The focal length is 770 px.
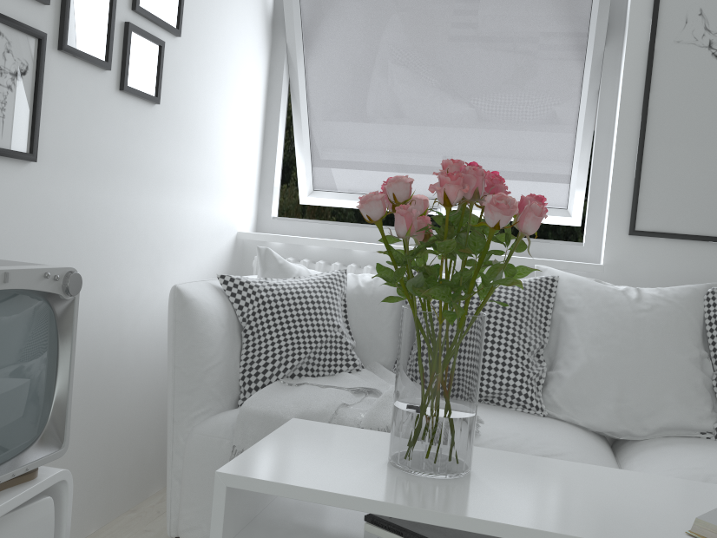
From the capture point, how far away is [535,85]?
3.17 meters

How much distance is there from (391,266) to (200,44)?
1111 mm

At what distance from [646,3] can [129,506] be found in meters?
2.52

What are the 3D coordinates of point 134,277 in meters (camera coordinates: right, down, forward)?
(-0.69, 0.03, 2.35)

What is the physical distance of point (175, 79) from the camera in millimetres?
2487

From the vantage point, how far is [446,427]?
56.4 inches

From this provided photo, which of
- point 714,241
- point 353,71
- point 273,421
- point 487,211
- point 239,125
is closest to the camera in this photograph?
point 487,211

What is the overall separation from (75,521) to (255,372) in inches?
26.0

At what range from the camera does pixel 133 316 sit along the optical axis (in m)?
2.37

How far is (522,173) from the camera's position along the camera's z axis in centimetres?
338

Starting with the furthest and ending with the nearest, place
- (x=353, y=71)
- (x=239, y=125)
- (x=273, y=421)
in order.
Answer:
1. (x=353, y=71)
2. (x=239, y=125)
3. (x=273, y=421)

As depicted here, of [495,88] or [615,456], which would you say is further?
[495,88]

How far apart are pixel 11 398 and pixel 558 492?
0.98 metres

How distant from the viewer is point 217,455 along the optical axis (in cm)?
210

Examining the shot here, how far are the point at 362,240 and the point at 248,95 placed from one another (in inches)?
29.8

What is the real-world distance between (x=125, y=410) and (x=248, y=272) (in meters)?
0.97

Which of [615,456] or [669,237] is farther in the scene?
[669,237]

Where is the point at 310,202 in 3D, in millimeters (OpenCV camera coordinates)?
(-232, -318, 3682)

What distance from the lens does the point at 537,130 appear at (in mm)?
3269

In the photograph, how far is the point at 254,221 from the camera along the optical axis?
3.32m

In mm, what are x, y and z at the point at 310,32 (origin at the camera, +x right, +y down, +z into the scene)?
(-206, -1009, 3278)

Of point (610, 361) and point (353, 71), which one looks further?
point (353, 71)

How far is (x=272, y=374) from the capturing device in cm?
233
